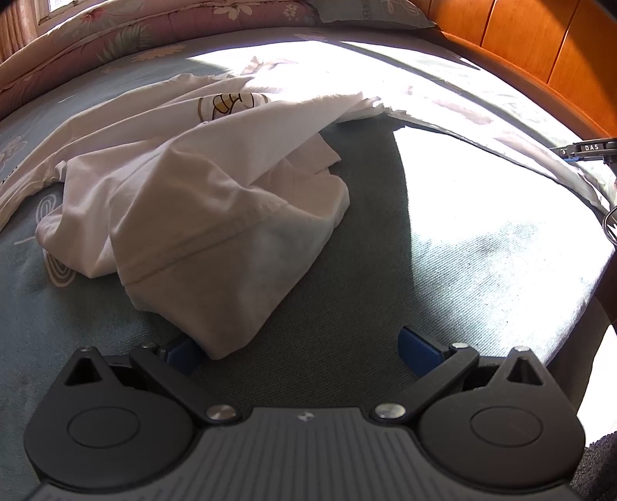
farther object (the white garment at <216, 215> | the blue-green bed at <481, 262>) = The blue-green bed
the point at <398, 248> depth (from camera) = 187 mm
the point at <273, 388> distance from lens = 130 mm
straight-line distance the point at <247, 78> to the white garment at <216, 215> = 343 mm
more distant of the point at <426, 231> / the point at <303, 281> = The point at <426, 231>
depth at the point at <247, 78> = 342 mm
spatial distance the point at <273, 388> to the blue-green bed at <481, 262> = 164 mm
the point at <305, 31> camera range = 620 mm
